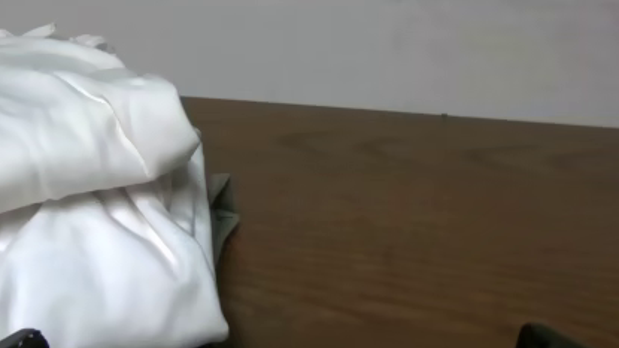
Compute the depth of the surface at (516,132) in camera coordinates.
Options: 60 cm | 128 cm
60 cm
Can you tell me whether the surface at (54,162) or the surface at (367,284) is closer to the camera?
Options: the surface at (54,162) | the surface at (367,284)
the surface at (54,162)
Which is nearest the camera out of the surface at (431,51) and the surface at (121,245)?
Options: the surface at (121,245) | the surface at (431,51)
the surface at (121,245)
please estimate depth for the surface at (126,109)
Options: 71 cm | 19 cm | 37 cm | 10 cm
19 cm
The surface at (54,162) from the surface at (367,284), distance?
Options: 74 cm | 42 cm | 24 cm | 13 cm
24 cm
Estimate how far from the lens the surface at (146,345) is.
Options: 18 cm | 7 cm | 28 cm | 11 cm
18 cm
